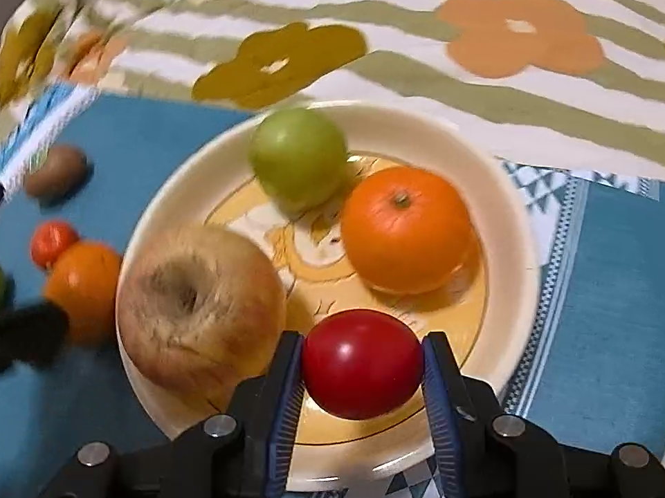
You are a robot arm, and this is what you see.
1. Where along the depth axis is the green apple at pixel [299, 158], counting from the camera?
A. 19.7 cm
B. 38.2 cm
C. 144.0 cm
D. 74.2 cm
A
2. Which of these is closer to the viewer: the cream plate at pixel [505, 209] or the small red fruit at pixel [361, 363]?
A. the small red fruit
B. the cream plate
A
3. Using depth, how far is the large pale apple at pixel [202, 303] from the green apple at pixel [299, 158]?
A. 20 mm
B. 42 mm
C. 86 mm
C
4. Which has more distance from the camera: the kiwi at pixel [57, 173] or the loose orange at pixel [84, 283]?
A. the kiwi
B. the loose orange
A
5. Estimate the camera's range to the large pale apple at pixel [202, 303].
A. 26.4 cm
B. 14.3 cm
B
